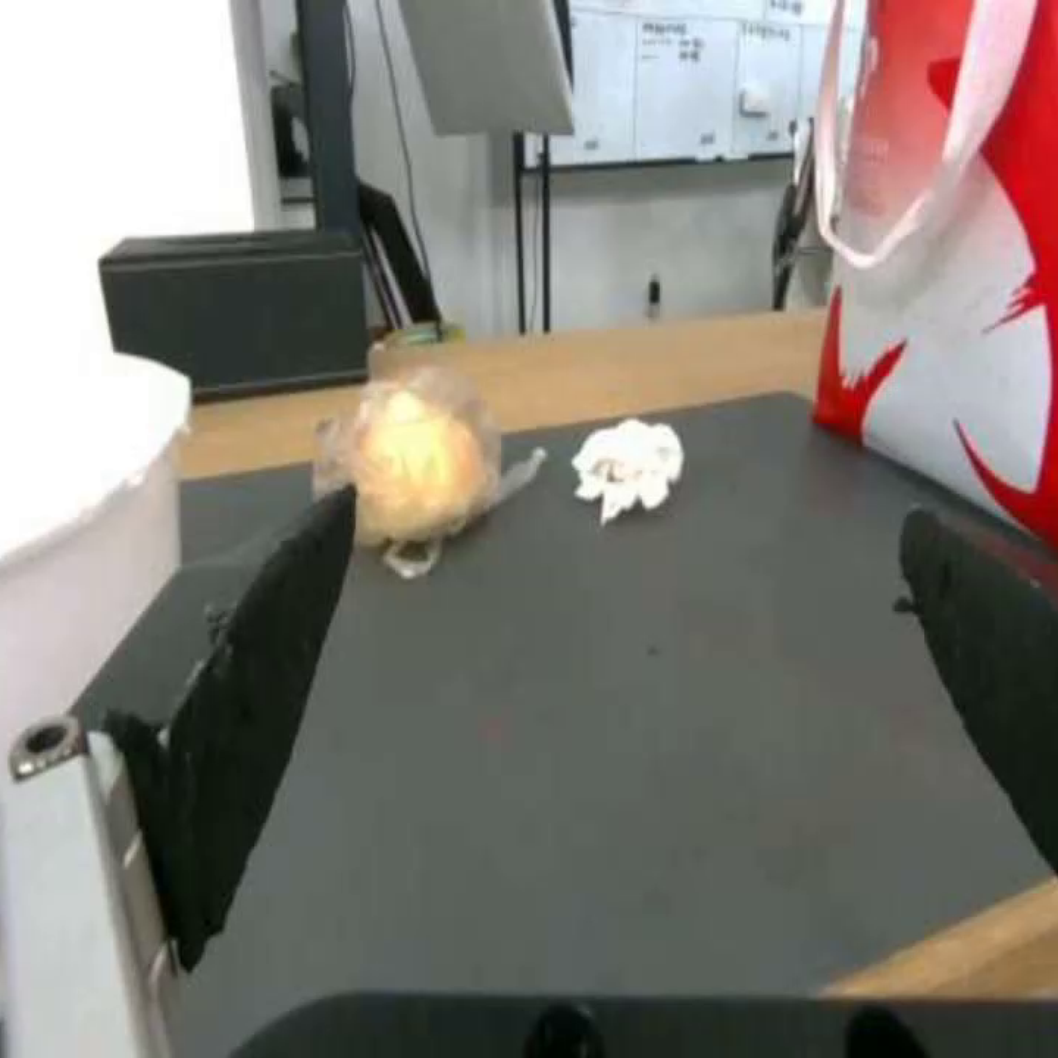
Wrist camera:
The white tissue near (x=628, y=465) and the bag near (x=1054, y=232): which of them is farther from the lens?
white tissue
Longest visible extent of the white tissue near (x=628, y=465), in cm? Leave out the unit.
6.4
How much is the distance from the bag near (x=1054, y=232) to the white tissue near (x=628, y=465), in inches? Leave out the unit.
8.6
